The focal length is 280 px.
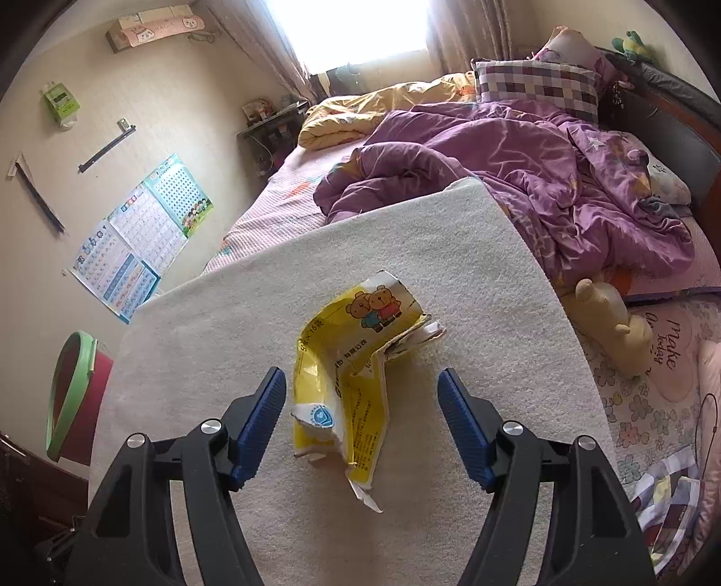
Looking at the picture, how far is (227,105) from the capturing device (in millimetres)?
1871

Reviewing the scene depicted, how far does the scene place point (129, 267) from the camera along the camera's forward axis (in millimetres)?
1211

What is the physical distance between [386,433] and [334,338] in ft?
0.191

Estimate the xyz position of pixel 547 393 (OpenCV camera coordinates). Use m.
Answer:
(0.098, 0.047, 0.116)

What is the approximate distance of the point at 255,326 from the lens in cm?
22.2

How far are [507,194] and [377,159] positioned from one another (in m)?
0.334

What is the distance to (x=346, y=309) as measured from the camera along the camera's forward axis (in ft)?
0.462

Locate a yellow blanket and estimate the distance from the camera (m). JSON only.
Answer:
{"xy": [360, 113], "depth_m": 1.353}

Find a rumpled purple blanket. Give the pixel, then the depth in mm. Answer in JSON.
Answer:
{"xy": [518, 167], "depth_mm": 619}

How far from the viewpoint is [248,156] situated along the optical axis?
2223 millimetres

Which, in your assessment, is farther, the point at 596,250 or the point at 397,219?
the point at 596,250

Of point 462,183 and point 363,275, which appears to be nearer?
point 363,275

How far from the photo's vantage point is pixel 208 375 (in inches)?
8.12

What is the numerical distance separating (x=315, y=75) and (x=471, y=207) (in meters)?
2.606

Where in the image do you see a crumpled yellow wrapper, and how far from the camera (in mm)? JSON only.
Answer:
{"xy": [355, 373], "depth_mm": 141}

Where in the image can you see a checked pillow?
(537, 85)

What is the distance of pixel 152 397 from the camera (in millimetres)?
215

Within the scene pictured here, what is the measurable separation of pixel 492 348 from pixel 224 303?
9.53 inches

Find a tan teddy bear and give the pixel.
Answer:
(613, 320)

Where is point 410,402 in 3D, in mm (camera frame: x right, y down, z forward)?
(27, 53, 143)

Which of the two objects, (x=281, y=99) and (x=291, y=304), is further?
(x=281, y=99)

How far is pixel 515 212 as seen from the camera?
51.4cm
